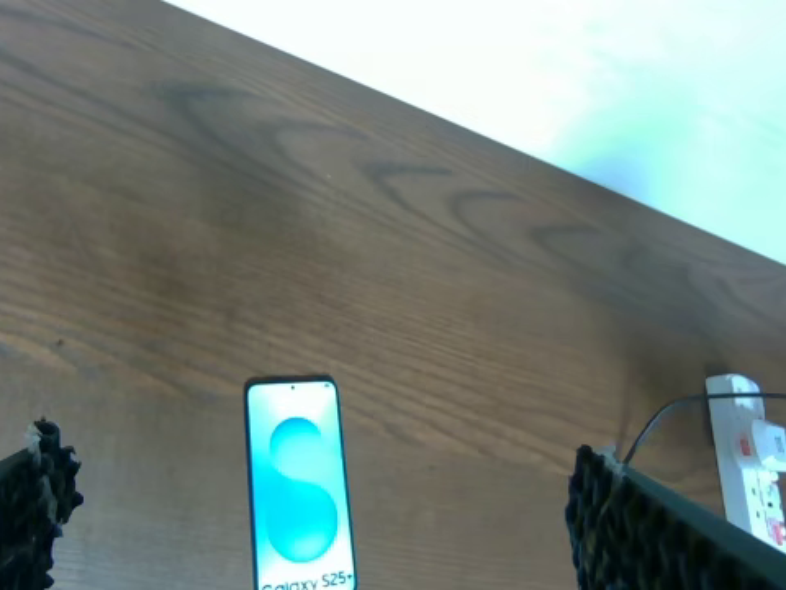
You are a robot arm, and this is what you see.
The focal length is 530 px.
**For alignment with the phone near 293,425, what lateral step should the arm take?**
left by 0.9 in

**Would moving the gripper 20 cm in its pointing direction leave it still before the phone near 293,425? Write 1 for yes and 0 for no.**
1

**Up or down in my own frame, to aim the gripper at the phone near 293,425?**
down

